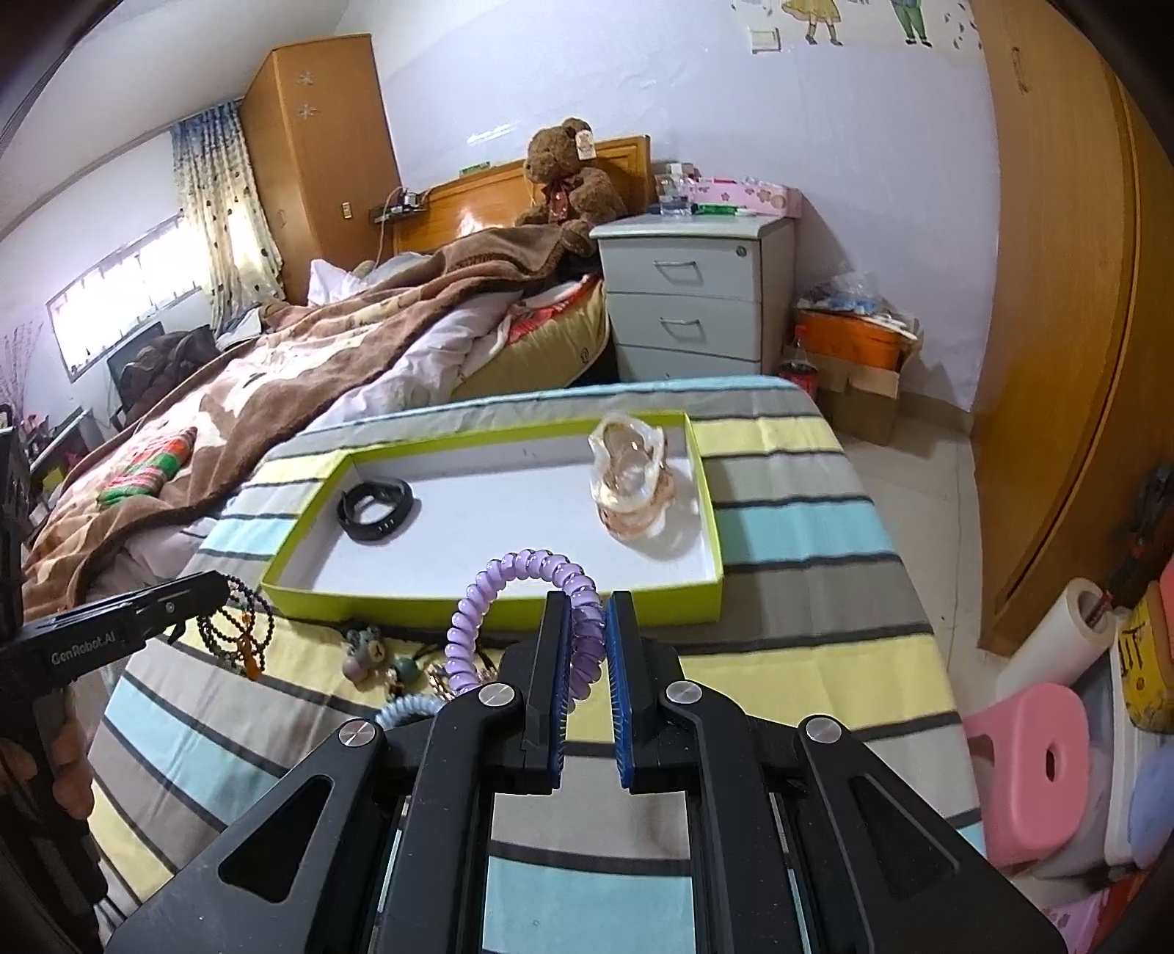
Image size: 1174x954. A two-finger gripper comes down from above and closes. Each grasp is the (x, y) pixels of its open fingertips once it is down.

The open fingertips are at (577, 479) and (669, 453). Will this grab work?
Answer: Yes

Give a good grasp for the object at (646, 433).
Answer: [[579, 487], [685, 474]]

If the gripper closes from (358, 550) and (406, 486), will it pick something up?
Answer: Yes

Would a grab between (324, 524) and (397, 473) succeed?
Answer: No

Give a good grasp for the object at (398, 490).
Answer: [[338, 542], [415, 485]]

